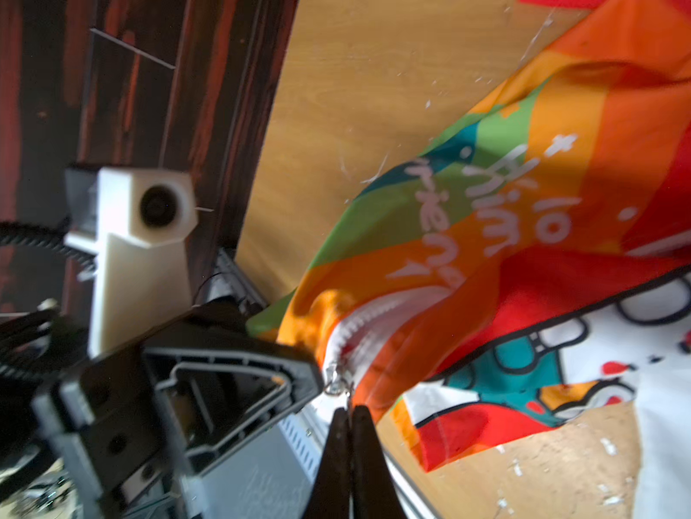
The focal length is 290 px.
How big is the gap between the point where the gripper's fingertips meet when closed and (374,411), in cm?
2.0

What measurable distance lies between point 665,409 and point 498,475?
0.451 ft

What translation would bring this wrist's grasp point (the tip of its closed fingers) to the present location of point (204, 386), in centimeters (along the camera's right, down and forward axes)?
(-6.7, 0.7, 4.4)

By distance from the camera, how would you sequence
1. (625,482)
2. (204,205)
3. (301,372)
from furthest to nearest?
(204,205) > (625,482) > (301,372)

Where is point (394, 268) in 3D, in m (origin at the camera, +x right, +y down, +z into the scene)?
(0.024, 0.004, 0.139)

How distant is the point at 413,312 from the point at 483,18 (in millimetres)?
305

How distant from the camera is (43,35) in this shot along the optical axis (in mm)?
408

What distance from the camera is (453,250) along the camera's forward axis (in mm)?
157

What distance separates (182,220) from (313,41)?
1.513ft

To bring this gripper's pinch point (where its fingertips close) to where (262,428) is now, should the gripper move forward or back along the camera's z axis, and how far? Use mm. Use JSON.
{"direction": "forward", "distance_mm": 35}

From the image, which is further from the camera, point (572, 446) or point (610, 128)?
point (572, 446)

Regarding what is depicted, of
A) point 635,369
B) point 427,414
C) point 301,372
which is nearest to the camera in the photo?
point 301,372

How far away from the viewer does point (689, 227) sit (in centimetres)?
15.4

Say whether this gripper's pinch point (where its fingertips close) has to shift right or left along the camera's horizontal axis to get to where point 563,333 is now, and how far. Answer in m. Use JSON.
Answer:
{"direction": "right", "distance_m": 0.116}

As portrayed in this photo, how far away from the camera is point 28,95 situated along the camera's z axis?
42.2cm

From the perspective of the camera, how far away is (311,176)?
461 mm

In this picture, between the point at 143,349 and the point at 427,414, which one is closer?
the point at 143,349

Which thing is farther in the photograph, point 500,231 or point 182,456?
point 500,231

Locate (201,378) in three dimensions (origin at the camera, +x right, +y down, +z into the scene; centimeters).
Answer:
(-6.7, 5.2, 13.7)

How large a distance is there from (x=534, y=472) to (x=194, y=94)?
699mm

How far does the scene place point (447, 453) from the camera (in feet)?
0.862

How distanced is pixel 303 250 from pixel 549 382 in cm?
35.7

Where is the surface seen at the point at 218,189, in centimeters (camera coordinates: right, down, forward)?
(-28.0, -14.5, 63.9)

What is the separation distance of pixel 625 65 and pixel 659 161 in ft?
0.217

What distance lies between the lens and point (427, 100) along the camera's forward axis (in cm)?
31.8

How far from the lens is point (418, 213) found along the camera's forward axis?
16.6 cm

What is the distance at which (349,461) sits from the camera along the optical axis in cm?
7.1
